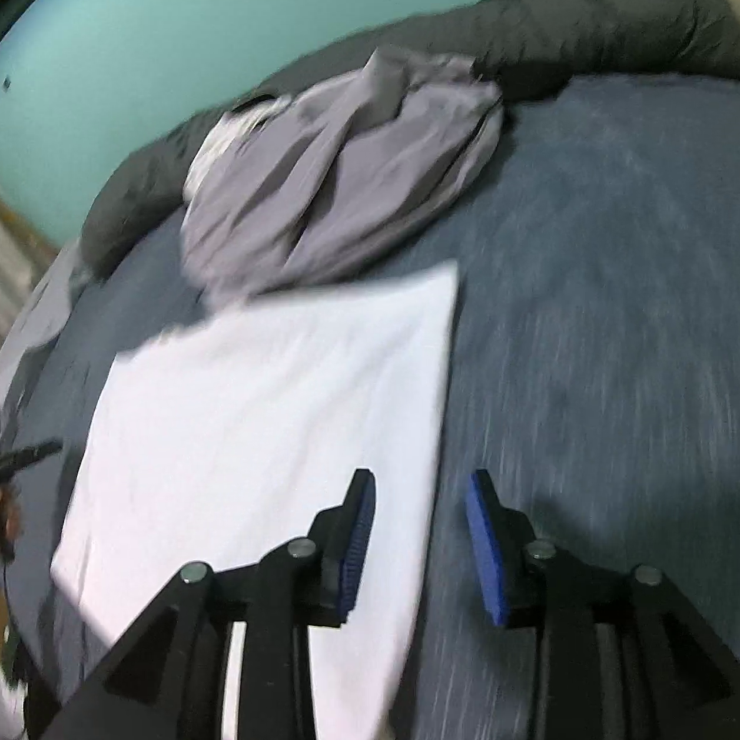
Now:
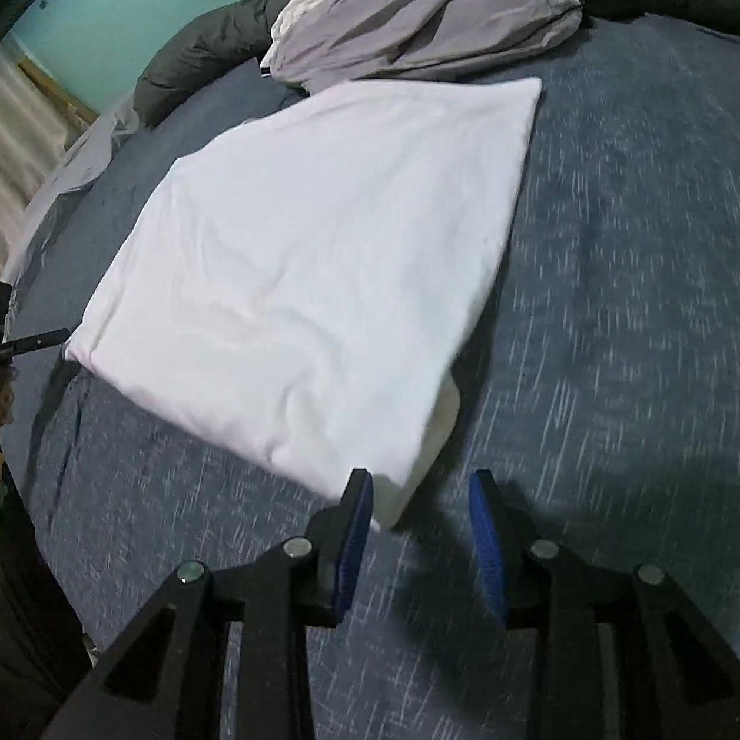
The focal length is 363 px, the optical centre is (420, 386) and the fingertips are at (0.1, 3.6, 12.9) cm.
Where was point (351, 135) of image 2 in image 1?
[247, 398]
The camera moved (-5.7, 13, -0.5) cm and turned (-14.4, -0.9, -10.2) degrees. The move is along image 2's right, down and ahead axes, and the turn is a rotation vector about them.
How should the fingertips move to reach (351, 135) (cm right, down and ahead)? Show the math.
In image 1: (247, 398)
Lens distortion: too large to triangulate
Depth by eye ≈ 23.4 cm
Right of the camera ≈ -5.5 cm
Down from the camera ≈ -20.0 cm
From the fingertips = (right, down, depth) − fingertips = (-5.5, -20.0, 23.4) − (0.1, 3.6, 12.9) = (-5.6, -23.6, 10.5) cm
Would closing now pinch that exact spot? no
